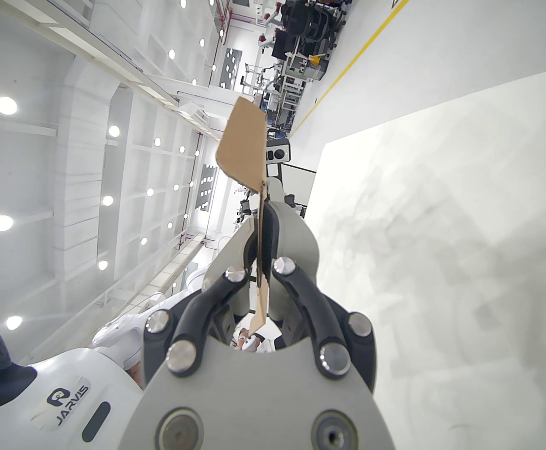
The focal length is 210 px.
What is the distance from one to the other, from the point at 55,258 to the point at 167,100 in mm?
3774

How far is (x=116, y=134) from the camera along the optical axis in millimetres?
3843

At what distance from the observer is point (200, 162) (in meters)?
6.669

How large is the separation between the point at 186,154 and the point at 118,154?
233.7 cm

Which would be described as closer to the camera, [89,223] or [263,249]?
[263,249]

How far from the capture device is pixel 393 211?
11.59 inches

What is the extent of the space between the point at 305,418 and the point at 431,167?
29.2 centimetres

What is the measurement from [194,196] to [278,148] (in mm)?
7010

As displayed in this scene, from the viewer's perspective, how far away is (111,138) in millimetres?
3787

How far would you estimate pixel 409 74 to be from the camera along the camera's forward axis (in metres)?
1.211

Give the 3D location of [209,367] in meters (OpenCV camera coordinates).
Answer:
(-0.017, 0.044, 0.054)

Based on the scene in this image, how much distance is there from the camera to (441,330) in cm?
18.3

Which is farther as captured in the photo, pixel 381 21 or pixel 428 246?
pixel 381 21

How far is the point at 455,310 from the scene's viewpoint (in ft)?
0.574

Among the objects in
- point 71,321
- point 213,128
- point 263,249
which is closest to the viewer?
point 263,249

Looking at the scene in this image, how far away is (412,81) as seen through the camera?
117.2 centimetres

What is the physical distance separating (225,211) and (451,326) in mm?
6477

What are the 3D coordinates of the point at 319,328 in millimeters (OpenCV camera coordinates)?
(16, 37, 63)

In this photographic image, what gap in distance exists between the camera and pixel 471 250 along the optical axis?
173 millimetres

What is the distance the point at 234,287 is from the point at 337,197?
1.532 feet

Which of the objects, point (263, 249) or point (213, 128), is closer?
point (263, 249)

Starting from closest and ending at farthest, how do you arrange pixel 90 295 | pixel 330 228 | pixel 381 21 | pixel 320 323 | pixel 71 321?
pixel 320 323, pixel 330 228, pixel 381 21, pixel 71 321, pixel 90 295

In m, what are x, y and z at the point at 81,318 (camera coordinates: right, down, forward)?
(-3.921, 2.253, 3.892)
